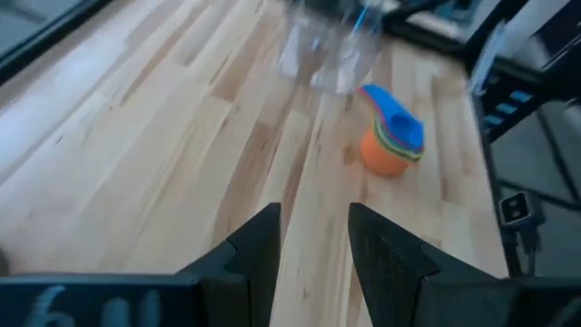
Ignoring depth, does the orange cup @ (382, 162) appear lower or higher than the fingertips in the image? higher
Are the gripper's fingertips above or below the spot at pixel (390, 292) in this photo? above
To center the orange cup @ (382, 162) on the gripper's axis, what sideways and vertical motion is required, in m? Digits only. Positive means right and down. 0.119, 0.084
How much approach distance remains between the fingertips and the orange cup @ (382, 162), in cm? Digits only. 30.5
